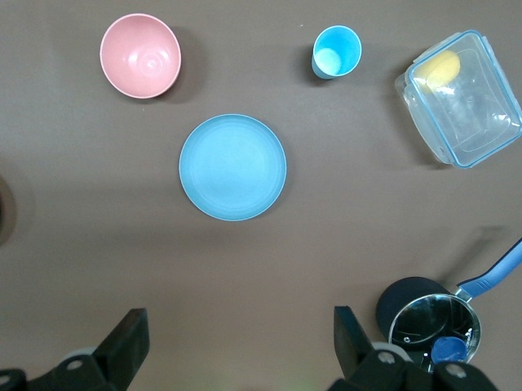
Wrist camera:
**Is the blue plate at column 232, row 162 more than 300 mm in width?
(a) Yes
(b) No**
b

**Depth estimate for the pink plate at column 140, row 53, please.
(a) 364 mm
(b) 569 mm**
b

**Quick check: how far is the blue plate at column 232, row 162 from the pink plate at column 140, row 53?
(a) 477 mm
(b) 883 mm
(c) 258 mm**
c

